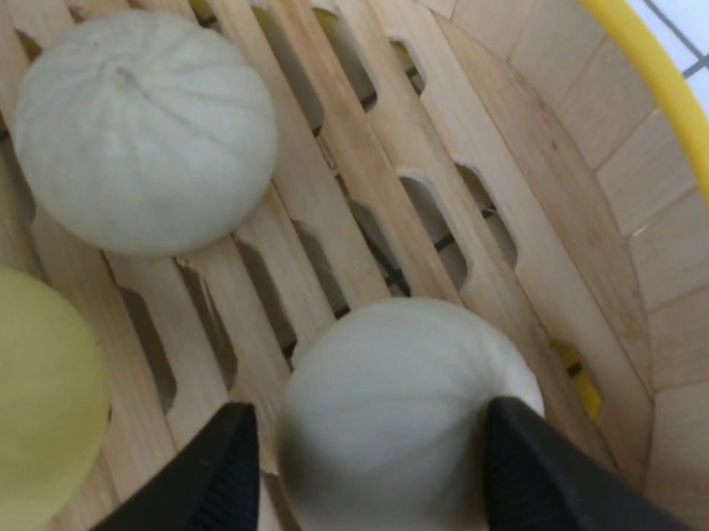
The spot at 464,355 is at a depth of 4.7 inches.
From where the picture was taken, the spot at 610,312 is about 6.0 inches away.
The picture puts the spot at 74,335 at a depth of 5.0 inches.
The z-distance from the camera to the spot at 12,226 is 6.3 inches.
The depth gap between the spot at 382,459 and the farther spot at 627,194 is 1.7 inches.
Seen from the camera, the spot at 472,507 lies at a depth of 4.4 inches.
